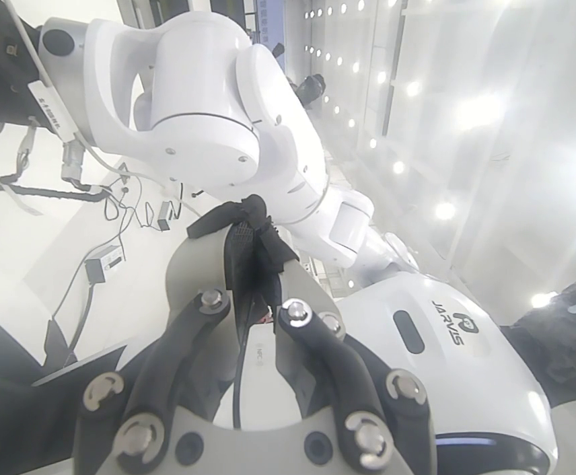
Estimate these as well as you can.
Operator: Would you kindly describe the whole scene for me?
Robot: A two-fingered gripper with black linkages and silver screws fills the lower part of the view, with some dark material near its tips. Beyond it are a jointed white robot arm and a rounded white body with lettering on it. Loose cables lie over a pale surface on the left, and many bright lights shine on the right.
Operator: If you measured from the camera, would the point at (170, 40) or the point @ (254, 214) be closer? Tell me briefly.
Robot: The point @ (254, 214).
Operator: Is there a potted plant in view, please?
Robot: No, there is no potted plant in view.
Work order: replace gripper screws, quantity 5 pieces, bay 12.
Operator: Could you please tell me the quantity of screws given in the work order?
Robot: 5 pieces
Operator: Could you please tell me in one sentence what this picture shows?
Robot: It is a view from a robot's wrist camera, with a gripper in the foreground and a white robot arm and body behind it in a brightly lit room.
Operator: Give the depth of the point at (342, 432) relative to the camera. No need to be exact. Tell me briefly.
Robot: The depth is 63 millimeters.
Operator: Roughly how much farther back than the point at (314, 434) is the point at (7, 435)? No need to be exact. Tell me briefly.
Robot: Around 224 millimeters deeper.
Operator: Nearer to camera: the point at (565, 243), or the point at (293, 353)? Tell me briefly.
Robot: The point at (293, 353) is closer to the camera.
